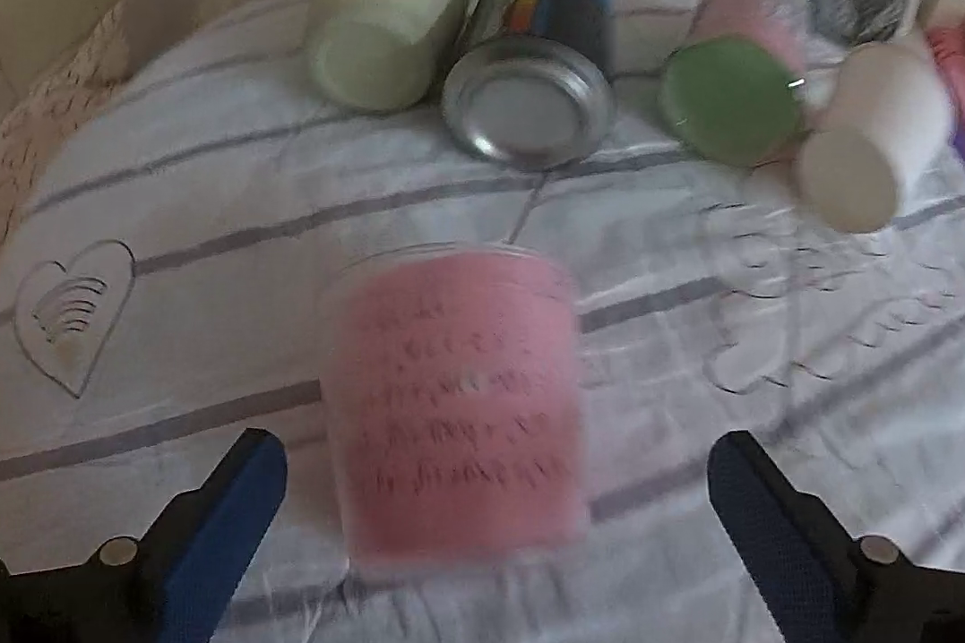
To reach the white paper cup at (885, 123), which vertical direction in the picture must the pink cup at (452, 357) travel? up
Does sliding the pink cup at (452, 357) across to the white paper cup at (885, 123) bring it closer to the camera or take it farther from the camera? farther
The white paper cup at (885, 123) is the target. Which way does the pink cup at (452, 357) have to move in the image to reach it, right or left? right
I'm curious, is the pink cup at (452, 357) wider than 10 cm? True or false? false
